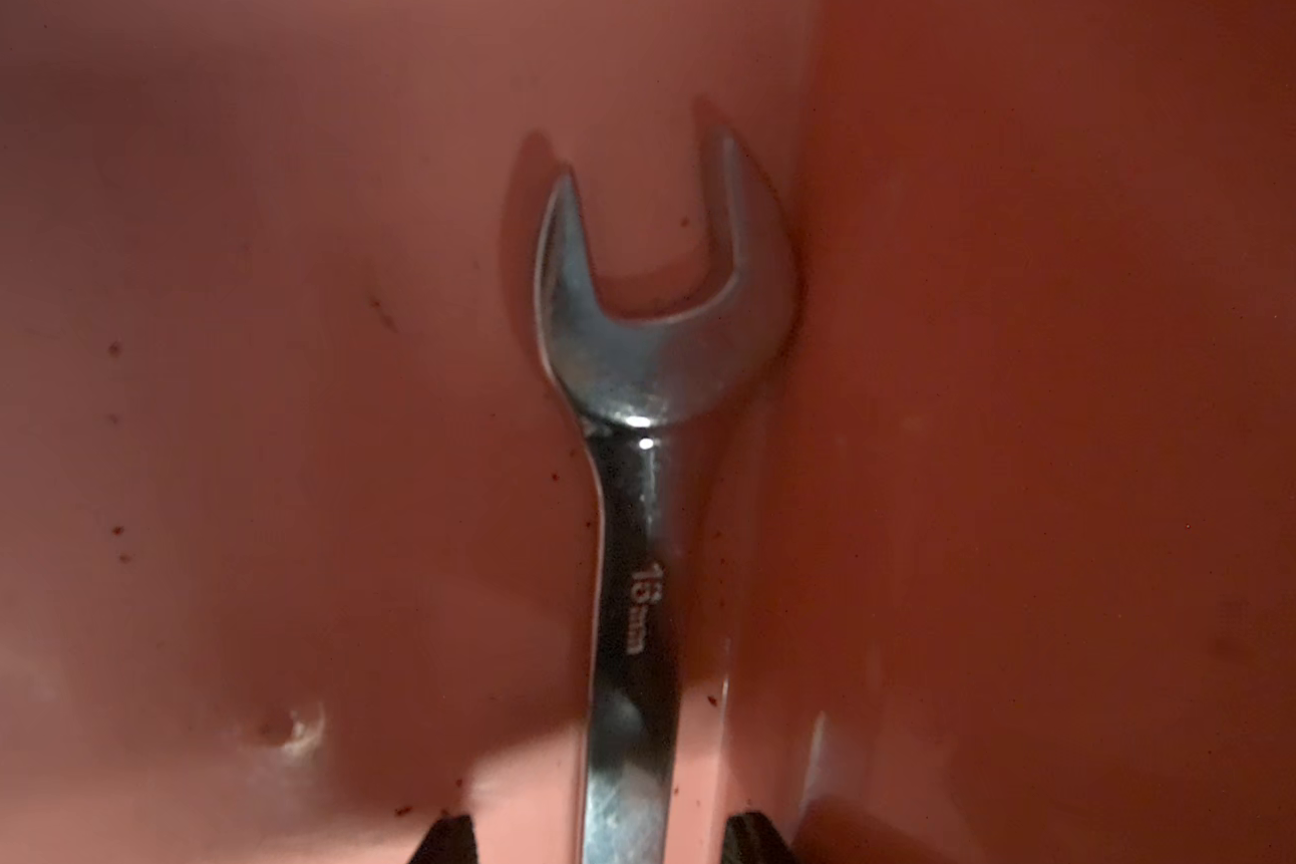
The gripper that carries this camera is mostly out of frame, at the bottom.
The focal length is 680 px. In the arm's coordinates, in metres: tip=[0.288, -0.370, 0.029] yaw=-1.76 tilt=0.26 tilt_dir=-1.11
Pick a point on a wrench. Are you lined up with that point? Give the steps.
Wrench: at (628, 619)
Where the gripper would land: (589, 801)
Gap right in the image ≈ 0.006 m
Gap up in the image ≈ 0.029 m
Image right, in the arm's axes = (cos(yaw), sin(yaw)) = (cos(-1.76), sin(-1.76)) = (-0.188, -0.982)
Image up, in the arm's axes = (-sin(yaw), cos(yaw)) = (0.982, -0.188)
Move = gap right * image right + gap up * image up = 0.006 * (-0.188, -0.982) + 0.029 * (0.982, -0.188) = (0.027, -0.011) m
Target = tip + move = (0.288, -0.370) + (0.027, -0.011) = (0.315, -0.381) m
Distance to move = sqrt(0.027^2 + (-0.011)^2) = 0.029 m
Lined up (within 0.02 m)? 0.029 >= 0.02, so no
